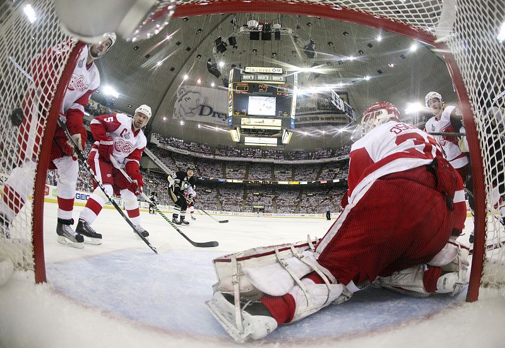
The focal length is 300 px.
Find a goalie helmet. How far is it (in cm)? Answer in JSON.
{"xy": [378, 115], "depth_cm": 188.4}
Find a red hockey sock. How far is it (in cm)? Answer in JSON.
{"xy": [280, 307], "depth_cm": 129.0}
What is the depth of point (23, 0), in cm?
140.5
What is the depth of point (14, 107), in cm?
155.2
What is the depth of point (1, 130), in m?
1.546
